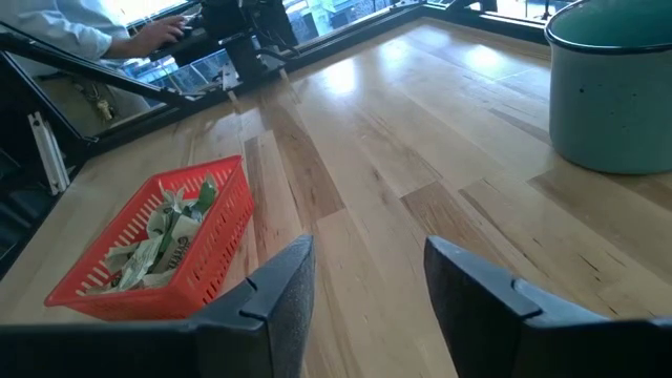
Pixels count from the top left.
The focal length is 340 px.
Which is farther out, the spot at pixel (298, 287) or the spot at pixel (497, 198)? the spot at pixel (497, 198)
which of the packets at (158, 242) and the spot at pixel (449, 285) does the camera see from farther away the packets at (158, 242)
If I'm looking through this camera, how far away is the spot at pixel (482, 165)? 29.9 cm
From the viewpoint of this shot, is the spot at pixel (339, 246) under 50 cm away? yep
What's the camera's distance to the spot at pixel (501, 200)? 26.2 cm
For this image, determine the depth of the spot at pixel (406, 285). 23.0 cm
